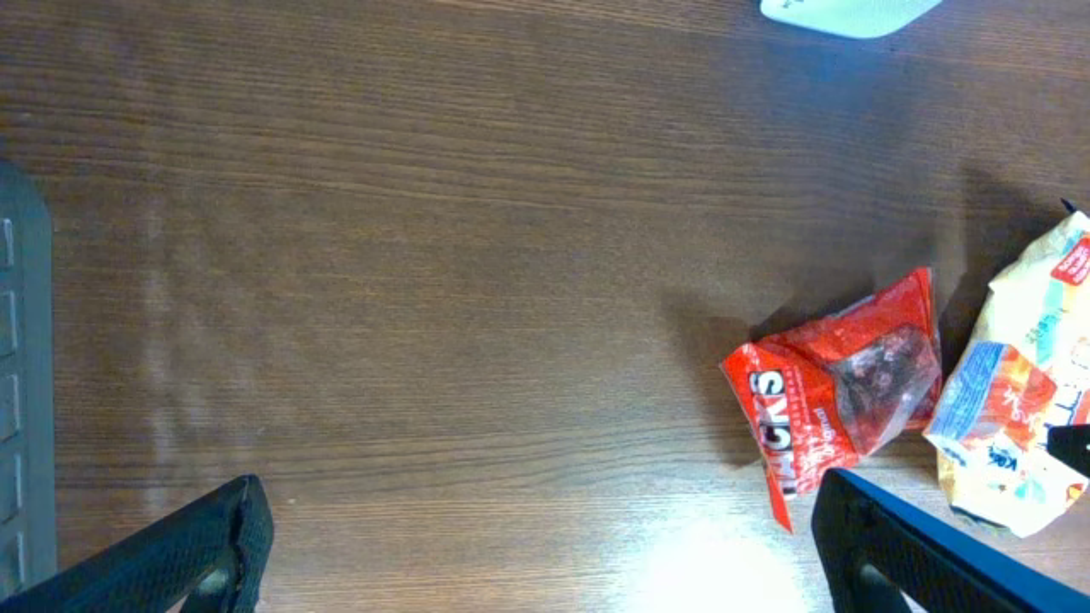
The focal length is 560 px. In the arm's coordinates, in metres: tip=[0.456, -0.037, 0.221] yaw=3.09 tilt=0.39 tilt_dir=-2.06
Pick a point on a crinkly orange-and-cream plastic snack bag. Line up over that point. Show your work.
Crinkly orange-and-cream plastic snack bag: at (1015, 390)
Where the gripper would land: (476, 325)
Gap right in the picture ≈ 0.320 m
Gap up in the picture ≈ -0.036 m
Picture right, in the arm's axes = (cos(yaw), sin(yaw)) = (cos(3.09), sin(3.09)) = (-0.999, 0.052)
Picture up, in the arm's axes = (-sin(yaw), cos(yaw)) = (-0.052, -0.999)
Move = gap right · picture right + gap up · picture up = 0.320 · (-0.999, 0.052) + (-0.036) · (-0.052, -0.999) = (-0.318, 0.053) m
Target = tip + move = (0.456, -0.037) + (-0.318, 0.053) = (0.138, 0.016) m
Length of the move = √((-0.318)² + 0.053²) = 0.322 m
Already lined up (within 0.02 m)? 0.322 ≥ 0.02, so no
